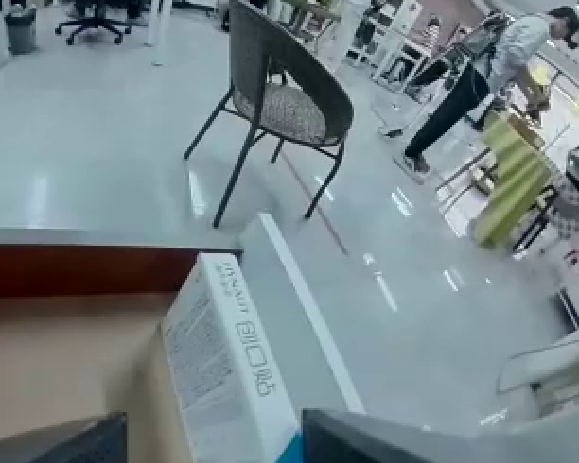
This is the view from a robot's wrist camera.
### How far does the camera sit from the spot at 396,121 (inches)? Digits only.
125.8

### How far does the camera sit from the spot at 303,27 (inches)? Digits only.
112.9

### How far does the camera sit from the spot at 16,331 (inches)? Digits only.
4.6

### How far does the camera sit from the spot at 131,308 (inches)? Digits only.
7.1

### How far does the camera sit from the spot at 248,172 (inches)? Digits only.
53.5

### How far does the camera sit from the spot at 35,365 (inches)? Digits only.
4.5

